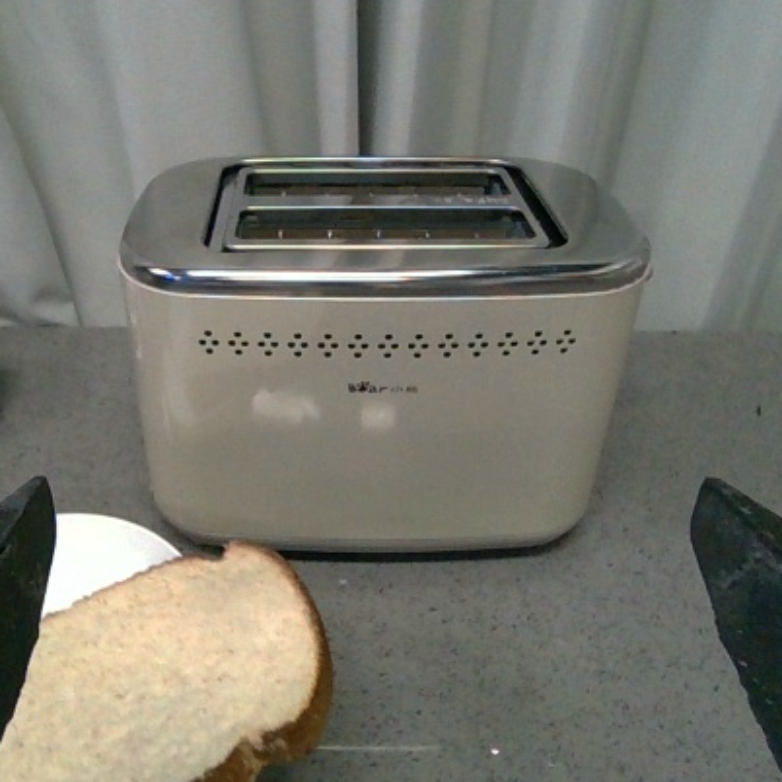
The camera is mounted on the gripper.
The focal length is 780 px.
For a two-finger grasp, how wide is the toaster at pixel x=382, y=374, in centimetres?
I'd estimate 23.3 centimetres.
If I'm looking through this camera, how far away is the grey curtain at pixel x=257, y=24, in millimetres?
It's roughly 530 millimetres from the lens.
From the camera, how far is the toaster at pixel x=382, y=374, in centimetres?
About 35.8 centimetres.
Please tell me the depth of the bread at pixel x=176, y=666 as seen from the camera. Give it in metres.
The depth is 0.287 metres.
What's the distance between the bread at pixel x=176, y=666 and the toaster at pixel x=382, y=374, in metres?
Around 0.152 metres.
